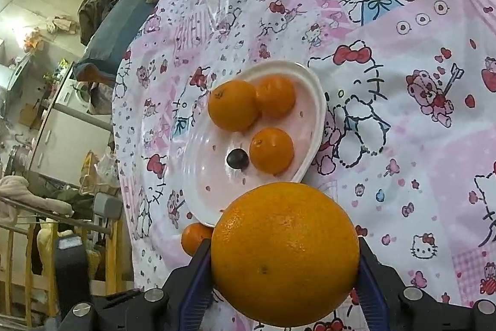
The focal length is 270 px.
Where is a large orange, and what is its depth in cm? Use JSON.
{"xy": [284, 254], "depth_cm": 9.2}
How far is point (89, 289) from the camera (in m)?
0.134
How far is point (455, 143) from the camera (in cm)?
16.5
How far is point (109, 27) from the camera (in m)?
0.497
